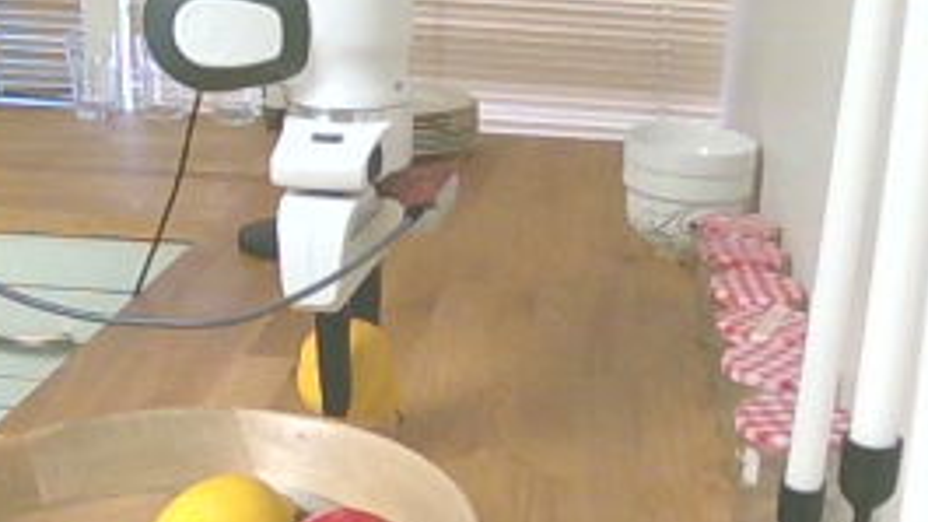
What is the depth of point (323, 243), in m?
0.879
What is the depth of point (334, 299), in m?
0.892
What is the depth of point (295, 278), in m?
0.887
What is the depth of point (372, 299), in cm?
102.4
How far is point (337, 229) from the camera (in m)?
0.877
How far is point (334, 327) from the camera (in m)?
0.951
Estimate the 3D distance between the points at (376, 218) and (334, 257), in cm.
10.3
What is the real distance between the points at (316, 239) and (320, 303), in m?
0.042
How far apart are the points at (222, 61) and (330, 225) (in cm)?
12.7
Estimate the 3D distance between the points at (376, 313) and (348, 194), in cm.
16.1
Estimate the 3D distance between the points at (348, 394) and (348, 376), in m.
0.015
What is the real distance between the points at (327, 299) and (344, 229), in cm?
4.8
